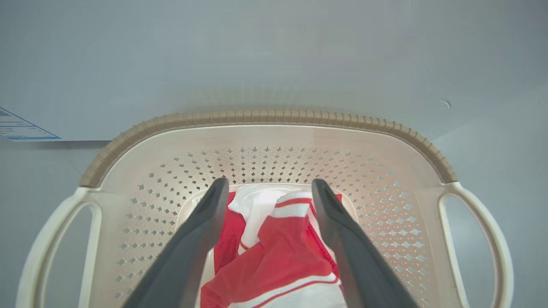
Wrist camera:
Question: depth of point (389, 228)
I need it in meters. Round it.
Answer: 0.20 m.

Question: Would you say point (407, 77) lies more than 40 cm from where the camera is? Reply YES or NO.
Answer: NO.

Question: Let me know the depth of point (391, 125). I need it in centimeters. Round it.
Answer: 17 cm.

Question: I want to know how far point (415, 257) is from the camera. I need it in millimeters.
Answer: 168 mm.

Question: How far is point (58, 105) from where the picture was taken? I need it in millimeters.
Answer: 176 mm.

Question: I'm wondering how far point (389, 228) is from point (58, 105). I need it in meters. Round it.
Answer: 0.33 m.

